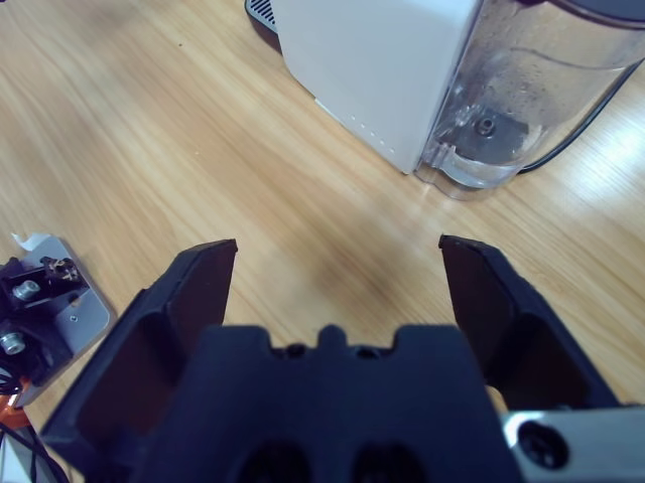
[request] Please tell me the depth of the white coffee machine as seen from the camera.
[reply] 17.8 cm
